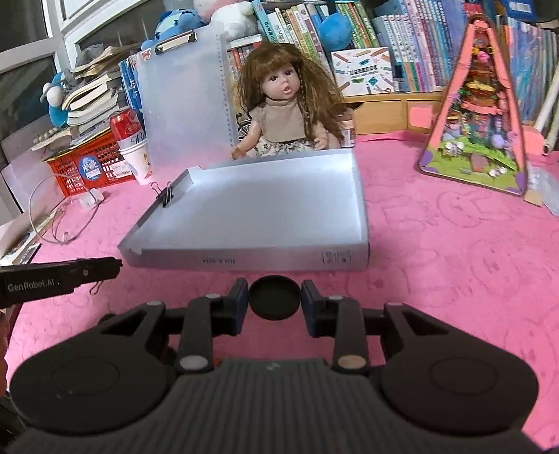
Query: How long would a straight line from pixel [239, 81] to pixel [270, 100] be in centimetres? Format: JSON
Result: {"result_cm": 6.9}
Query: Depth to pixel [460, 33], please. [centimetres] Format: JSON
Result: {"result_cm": 37.4}
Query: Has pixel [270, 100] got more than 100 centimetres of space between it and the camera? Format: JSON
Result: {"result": false}
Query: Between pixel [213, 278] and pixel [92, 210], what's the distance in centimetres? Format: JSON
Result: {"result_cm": 45.0}
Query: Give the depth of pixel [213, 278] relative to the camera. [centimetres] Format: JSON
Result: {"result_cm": 28.7}
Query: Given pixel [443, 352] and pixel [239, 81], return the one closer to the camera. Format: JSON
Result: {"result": "pixel [443, 352]"}
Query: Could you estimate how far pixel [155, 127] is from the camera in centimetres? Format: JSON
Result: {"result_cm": 52.8}
